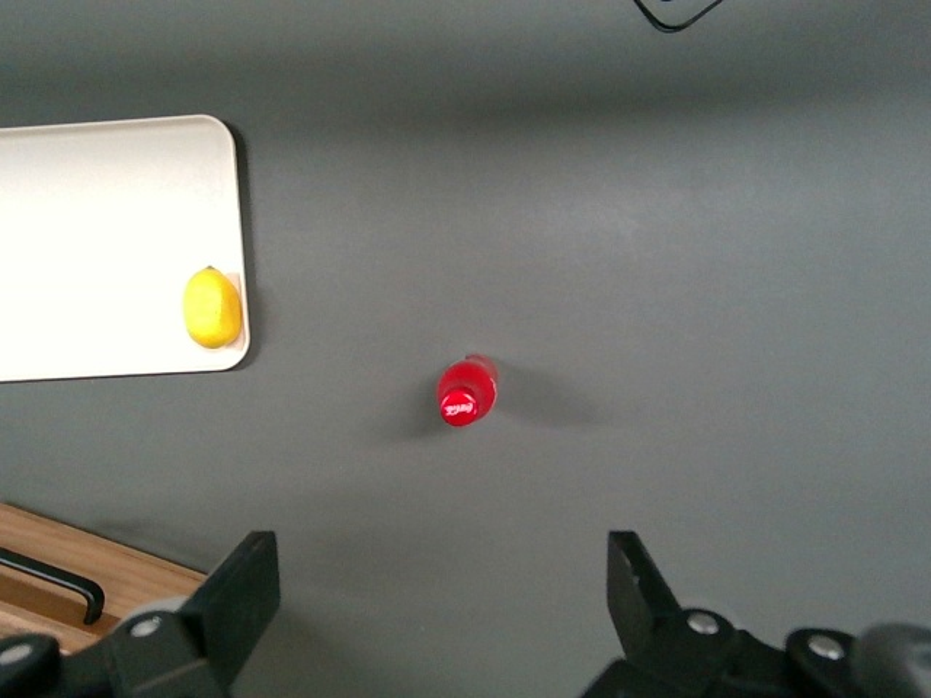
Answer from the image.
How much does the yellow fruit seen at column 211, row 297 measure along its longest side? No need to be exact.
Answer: The estimate for the length of the yellow fruit seen at column 211, row 297 is 3 in.
